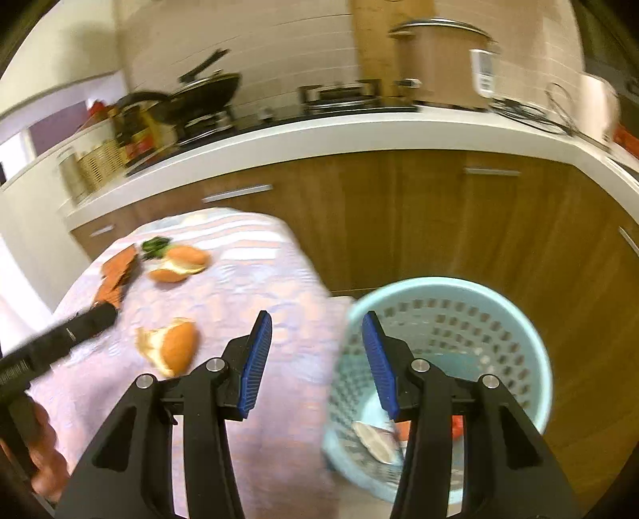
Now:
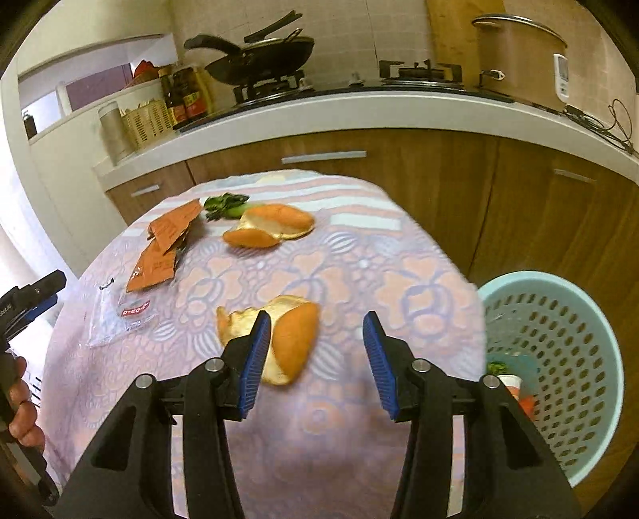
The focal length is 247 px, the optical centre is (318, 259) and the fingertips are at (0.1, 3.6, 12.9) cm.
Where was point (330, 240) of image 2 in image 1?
[218, 272]
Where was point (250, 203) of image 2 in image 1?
[172, 243]
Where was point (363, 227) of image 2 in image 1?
[244, 259]
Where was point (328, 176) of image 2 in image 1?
[234, 213]
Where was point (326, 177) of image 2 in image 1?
[232, 215]
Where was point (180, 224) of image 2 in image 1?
[122, 265]
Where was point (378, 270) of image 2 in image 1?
[248, 294]
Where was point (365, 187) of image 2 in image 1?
[259, 221]
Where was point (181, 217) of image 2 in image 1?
[122, 260]
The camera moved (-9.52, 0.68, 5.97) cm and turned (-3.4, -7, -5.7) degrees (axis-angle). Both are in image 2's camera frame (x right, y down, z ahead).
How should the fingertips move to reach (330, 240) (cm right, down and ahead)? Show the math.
Match in image 1: (218, 272)
Lens distortion: too large to triangulate
Depth by eye: about 23.0 cm
Right of the camera = (x - centre x) * depth / focal length = (330 - 318) * 23.0 / 247 = 1.1 cm
Down from the camera = (y - centre y) * depth / focal length = (240 - 259) * 23.0 / 247 = -1.8 cm
From the fingertips = (right, down, depth) - fingertips = (1.1, -1.8, 23.0) - (0.1, 3.6, 12.9) = (1.0, -5.4, 10.1) cm
Is that point where the fingertips would close? no
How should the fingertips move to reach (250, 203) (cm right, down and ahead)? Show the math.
Match in image 1: (172, 243)
Lens distortion: too large to triangulate
Depth by eye: about 29.7 cm
Right of the camera: about -8.7 cm
Down from the camera: about -7.2 cm
From the fingertips = (right, down, depth) - fingertips = (-8.7, -7.2, 29.7) - (0.1, 3.6, 12.9) = (-8.8, -10.8, 16.8) cm
Is that point where the fingertips would close? no
